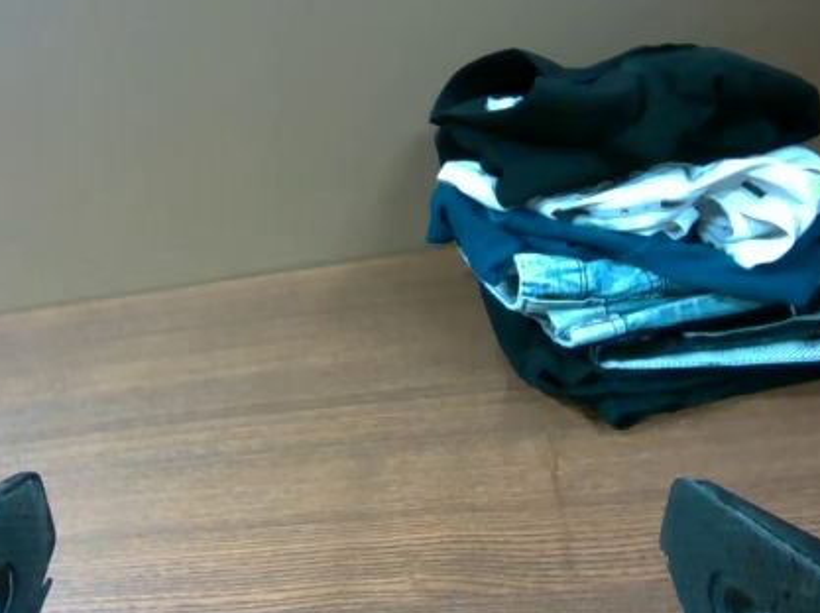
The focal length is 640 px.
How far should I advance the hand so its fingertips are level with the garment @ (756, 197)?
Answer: Approx. 28.1 centimetres.
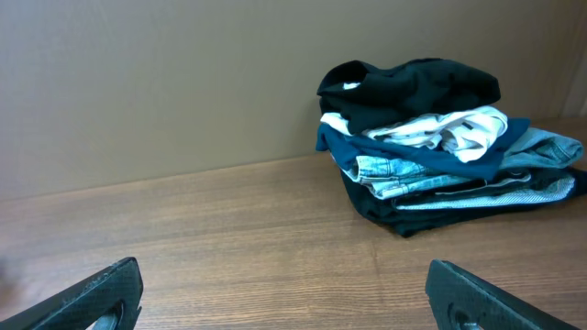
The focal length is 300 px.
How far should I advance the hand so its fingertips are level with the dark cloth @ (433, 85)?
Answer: Approx. 32.5 centimetres.
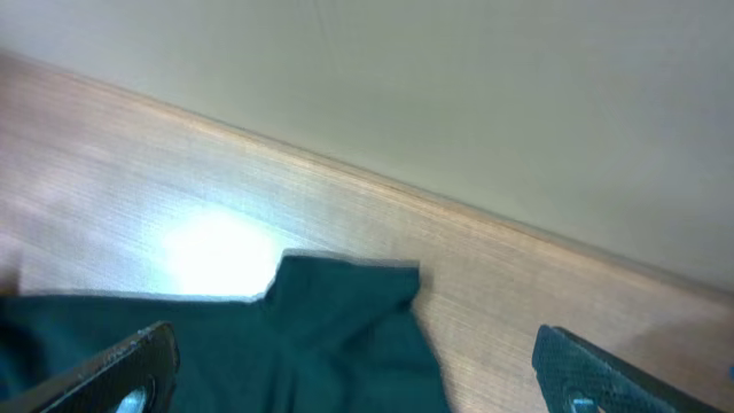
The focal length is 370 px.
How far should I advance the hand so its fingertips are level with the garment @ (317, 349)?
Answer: Approx. 18.8 centimetres.
